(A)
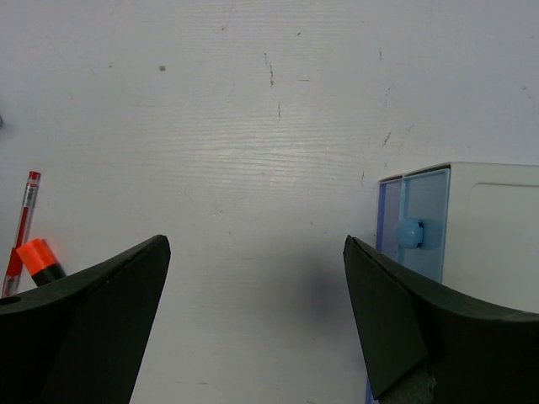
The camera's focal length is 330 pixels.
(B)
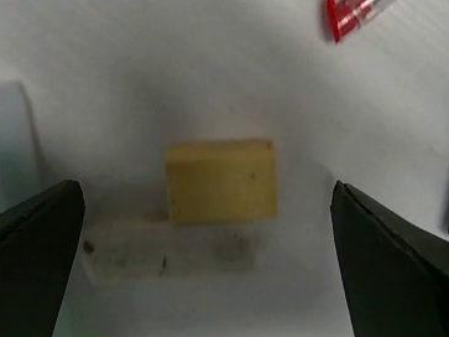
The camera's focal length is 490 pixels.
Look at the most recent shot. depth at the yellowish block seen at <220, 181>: 142 mm.
